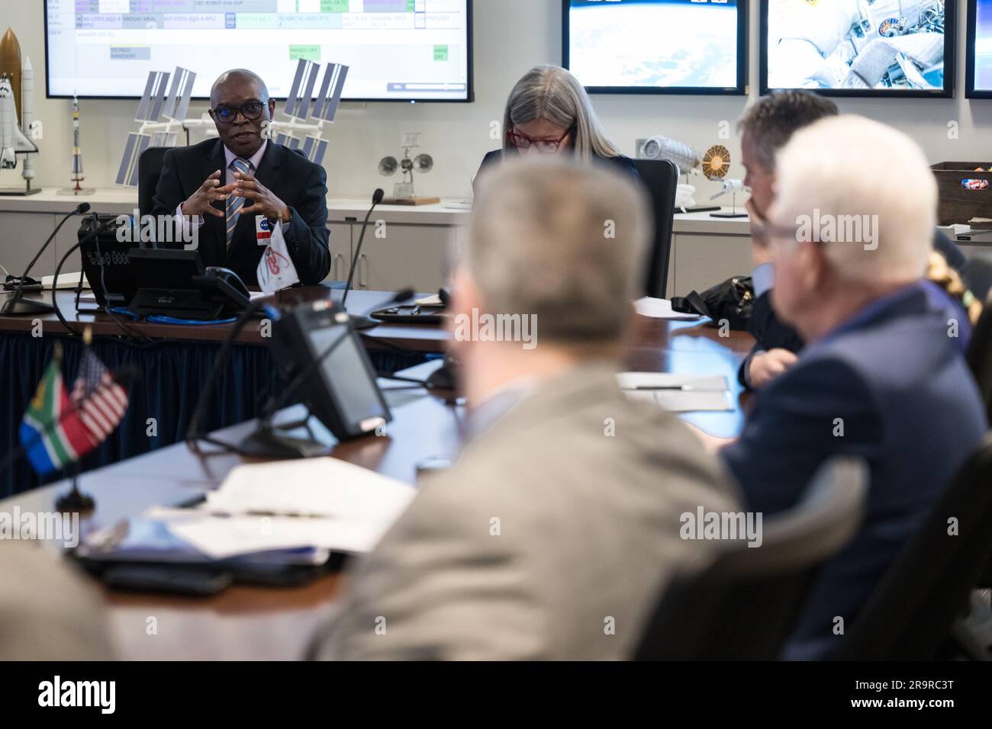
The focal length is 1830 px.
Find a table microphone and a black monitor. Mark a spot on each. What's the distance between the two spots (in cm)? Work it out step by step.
Table microphone: at (354, 262), depth ≈ 444.1 cm
Black monitor: at (330, 369), depth ≈ 355.0 cm
Gap across the image ≈ 25.8 cm
Depth gap = 444.1 - 355.0 = 89.1 cm
Straight-line distance = √(gap across the image² + depth gap²) = √(25.8² + 89.1²) = 92.8 cm
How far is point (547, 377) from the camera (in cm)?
278.4
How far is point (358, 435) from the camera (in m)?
3.56
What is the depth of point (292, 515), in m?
3.19
